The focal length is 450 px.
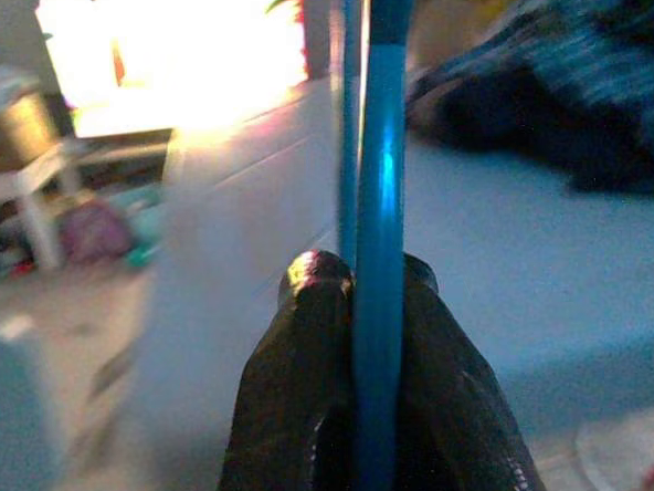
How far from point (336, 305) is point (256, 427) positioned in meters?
0.022

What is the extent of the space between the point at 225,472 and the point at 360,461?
0.018 m

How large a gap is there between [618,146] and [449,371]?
283mm

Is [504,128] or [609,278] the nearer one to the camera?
[609,278]

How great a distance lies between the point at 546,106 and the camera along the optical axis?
0.297 m

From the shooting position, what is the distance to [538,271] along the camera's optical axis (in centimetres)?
18.6

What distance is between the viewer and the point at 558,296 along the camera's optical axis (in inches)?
6.72

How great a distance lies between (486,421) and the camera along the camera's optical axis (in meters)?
0.055

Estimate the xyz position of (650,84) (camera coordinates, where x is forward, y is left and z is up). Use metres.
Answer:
(0.255, -0.185, 0.092)

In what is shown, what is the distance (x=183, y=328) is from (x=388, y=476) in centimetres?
12.5

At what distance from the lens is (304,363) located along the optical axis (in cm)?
6.0

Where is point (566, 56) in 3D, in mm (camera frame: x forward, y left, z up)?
(279, -150, 118)

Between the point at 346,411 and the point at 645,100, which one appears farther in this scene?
the point at 645,100

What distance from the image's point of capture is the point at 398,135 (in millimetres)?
68

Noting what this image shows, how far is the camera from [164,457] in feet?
0.423

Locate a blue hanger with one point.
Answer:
(380, 206)

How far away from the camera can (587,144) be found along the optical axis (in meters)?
0.286
